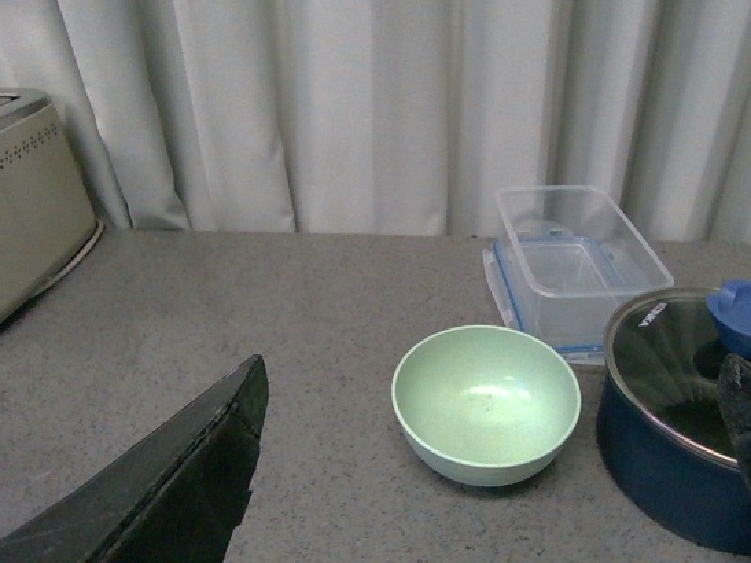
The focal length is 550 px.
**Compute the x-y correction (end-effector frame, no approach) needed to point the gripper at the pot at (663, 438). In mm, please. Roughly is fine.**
Right by 127 mm, down by 193 mm

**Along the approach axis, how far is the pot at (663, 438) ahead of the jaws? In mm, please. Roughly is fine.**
149 mm

